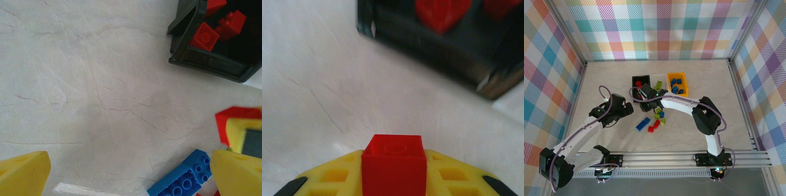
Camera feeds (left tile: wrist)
[request] What's the forward offset of the long blue lego at (182, 182) from the fingertips along the tool axis, in millimeters? Digits only.
[reply] 68
[request] The long blue lego at (182, 182) — how much sideways and how much up or down to line up, in millimeters? Digits only. Positive means right and up.
[reply] +68, -113
